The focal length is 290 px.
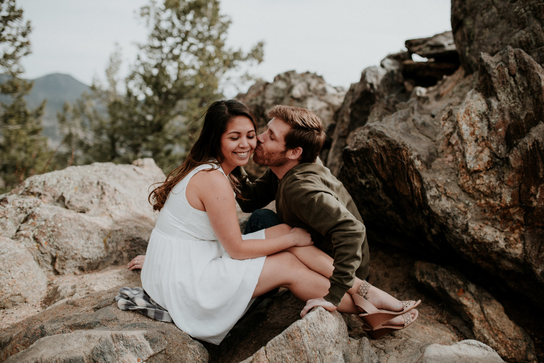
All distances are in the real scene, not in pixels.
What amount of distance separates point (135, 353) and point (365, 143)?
9.61 feet

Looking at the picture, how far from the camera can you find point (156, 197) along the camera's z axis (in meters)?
3.07

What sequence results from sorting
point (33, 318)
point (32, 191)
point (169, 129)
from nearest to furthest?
point (33, 318), point (32, 191), point (169, 129)

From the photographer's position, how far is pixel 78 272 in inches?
137

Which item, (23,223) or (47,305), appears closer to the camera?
(47,305)

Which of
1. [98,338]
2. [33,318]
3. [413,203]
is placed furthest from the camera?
[413,203]

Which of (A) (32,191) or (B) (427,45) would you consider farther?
(B) (427,45)

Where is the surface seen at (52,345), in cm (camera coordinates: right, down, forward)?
(-147, 110, 191)

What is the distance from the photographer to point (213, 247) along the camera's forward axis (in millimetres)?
2715

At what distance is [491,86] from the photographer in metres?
3.07

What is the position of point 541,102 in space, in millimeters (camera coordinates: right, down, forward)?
(2582, -756, 2730)

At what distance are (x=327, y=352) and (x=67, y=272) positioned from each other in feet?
10.3

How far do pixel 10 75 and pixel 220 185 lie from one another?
10.6m

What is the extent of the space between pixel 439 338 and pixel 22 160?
50.3 ft

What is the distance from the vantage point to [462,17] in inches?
190

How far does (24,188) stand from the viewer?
12.6 feet

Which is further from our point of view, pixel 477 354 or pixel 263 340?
pixel 263 340

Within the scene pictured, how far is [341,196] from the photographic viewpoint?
296cm

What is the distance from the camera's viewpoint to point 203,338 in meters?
2.46

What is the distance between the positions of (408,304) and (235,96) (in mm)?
8494

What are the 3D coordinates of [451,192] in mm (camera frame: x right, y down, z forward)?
(1888, 112, 3004)

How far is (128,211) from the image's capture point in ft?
14.1

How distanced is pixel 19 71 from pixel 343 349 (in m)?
11.8
